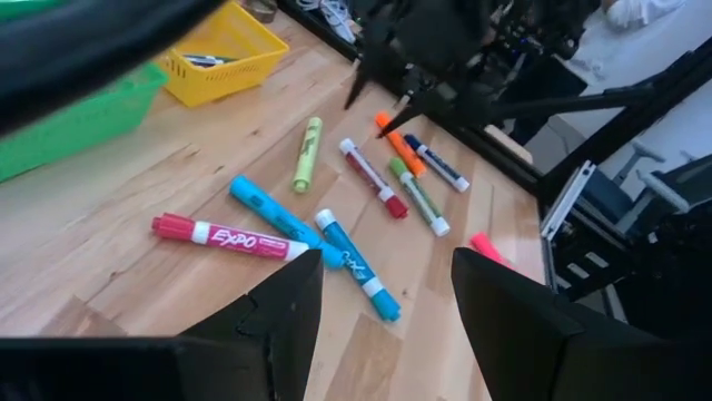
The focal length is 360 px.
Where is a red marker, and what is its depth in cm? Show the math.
Location: (396, 207)
Edge pixels: (342, 143), (404, 217)
Apparent span = √((404 - 342)² + (217 - 143)²) = 97 px
Actual span ≈ 11.8 cm
Distance from the camera = focal length × actual span / apparent span = 360 × 11.8 / 97 = 43.8 cm
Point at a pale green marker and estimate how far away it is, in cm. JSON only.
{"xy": [309, 145], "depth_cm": 40.3}
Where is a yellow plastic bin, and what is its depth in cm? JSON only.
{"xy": [230, 37], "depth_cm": 45.5}
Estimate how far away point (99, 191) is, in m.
0.268
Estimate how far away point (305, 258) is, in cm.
9.6
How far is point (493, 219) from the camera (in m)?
0.538
